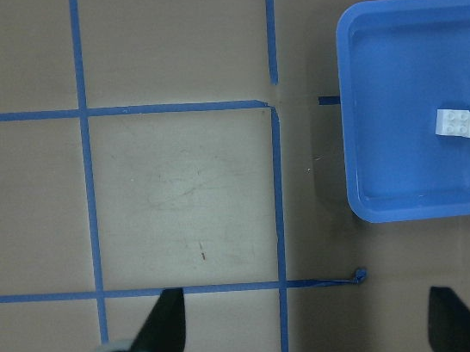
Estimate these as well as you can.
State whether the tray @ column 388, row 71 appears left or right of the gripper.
Right.

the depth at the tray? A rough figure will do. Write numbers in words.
Fifty-one centimetres.

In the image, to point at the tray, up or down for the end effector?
Up.

